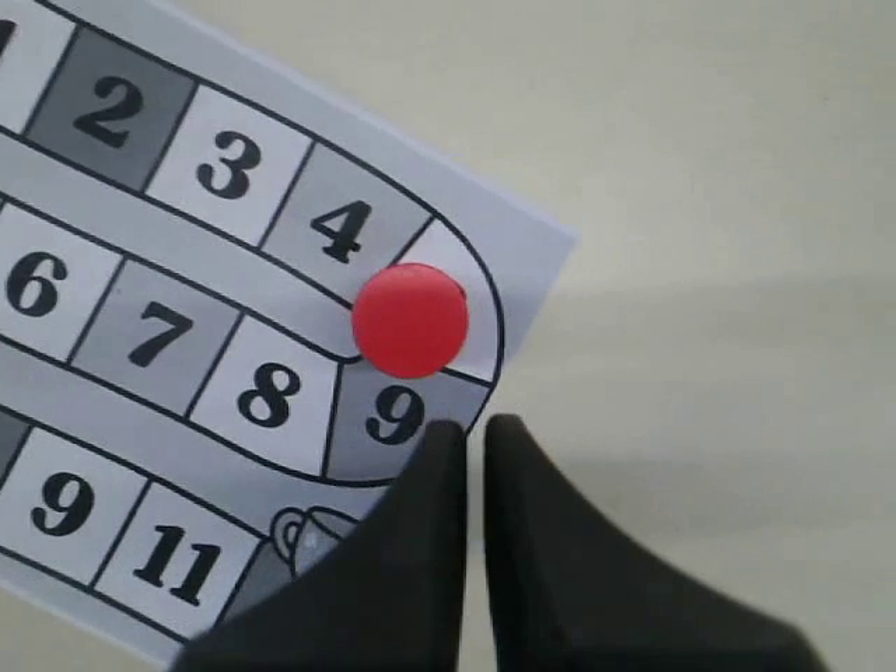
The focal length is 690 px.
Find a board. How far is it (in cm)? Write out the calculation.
Pixel: (203, 210)
Endpoints: (29, 598), (309, 83)
Apparent span = sqrt((309 - 29)**2 + (598 - 83)**2) = 586 px
Physical span ~ 21.0 cm
Distance from the camera = focal length * physical span / apparent span = 690 * 21.0 / 586 = 24.7 cm
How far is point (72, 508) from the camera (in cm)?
24.9
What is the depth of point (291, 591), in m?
0.07
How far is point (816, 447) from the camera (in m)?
0.26
